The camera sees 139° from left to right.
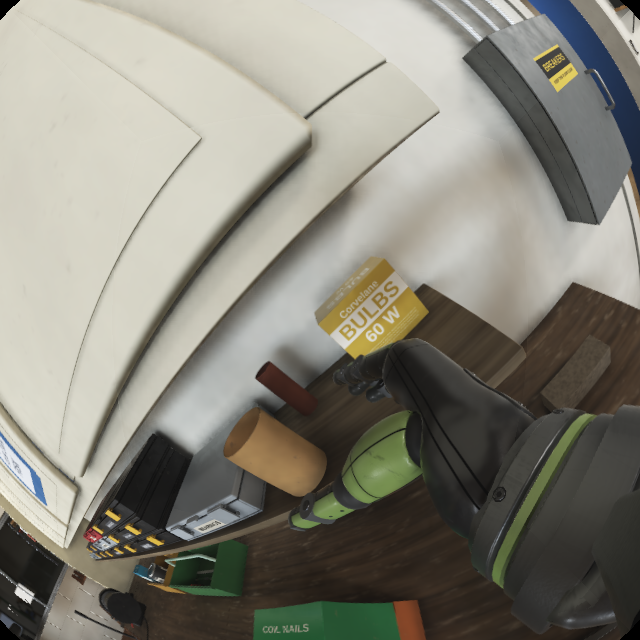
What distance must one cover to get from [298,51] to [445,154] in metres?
0.404

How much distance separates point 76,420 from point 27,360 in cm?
6.7

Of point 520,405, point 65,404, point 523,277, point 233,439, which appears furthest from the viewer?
point 523,277

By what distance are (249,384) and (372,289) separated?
1.059 feet

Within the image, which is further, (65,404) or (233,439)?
(233,439)

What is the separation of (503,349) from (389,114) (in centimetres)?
23.4

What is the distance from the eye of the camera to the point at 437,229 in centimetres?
42.1

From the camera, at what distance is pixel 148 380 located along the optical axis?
147 mm

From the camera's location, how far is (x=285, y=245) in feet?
0.402

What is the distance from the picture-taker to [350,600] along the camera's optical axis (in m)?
0.322

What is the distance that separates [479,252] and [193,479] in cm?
73.5

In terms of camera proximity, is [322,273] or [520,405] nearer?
[520,405]

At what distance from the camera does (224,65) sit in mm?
74

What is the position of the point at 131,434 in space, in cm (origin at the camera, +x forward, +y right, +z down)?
(16.7, -15.7, 9.6)

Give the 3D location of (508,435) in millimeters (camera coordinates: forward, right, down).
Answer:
(57, 53, 33)

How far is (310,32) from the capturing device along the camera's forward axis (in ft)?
0.259

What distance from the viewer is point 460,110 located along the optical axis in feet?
1.101

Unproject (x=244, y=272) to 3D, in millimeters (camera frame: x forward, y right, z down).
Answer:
(126, -37, -23)

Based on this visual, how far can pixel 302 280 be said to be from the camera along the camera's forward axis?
0.449 metres

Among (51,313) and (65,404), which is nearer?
(51,313)

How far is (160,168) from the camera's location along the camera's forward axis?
0.283 feet

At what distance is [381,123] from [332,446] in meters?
0.345

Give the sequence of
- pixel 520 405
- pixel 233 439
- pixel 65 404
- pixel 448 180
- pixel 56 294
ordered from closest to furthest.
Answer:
pixel 520 405 → pixel 56 294 → pixel 65 404 → pixel 233 439 → pixel 448 180
